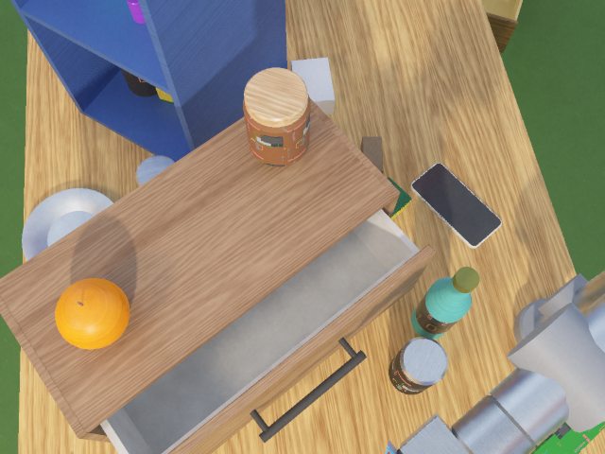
the box @ (x=317, y=81)-the bottle @ (x=444, y=304) closer to camera - the bottle
the can @ (x=418, y=365) distance to camera - 31.5 inches
range delta the point at (x=371, y=355) minus the jar @ (x=277, y=116) - 13.0 inches
estimated depth of the point at (x=358, y=232) - 31.7 inches
the point at (x=377, y=225) depth - 28.8 inches
farther from viewpoint the point at (x=455, y=195) vs the point at (x=168, y=174) - the point at (x=455, y=195)
nearer item, the point at (x=158, y=64) vs the point at (x=298, y=227) - the point at (x=298, y=227)
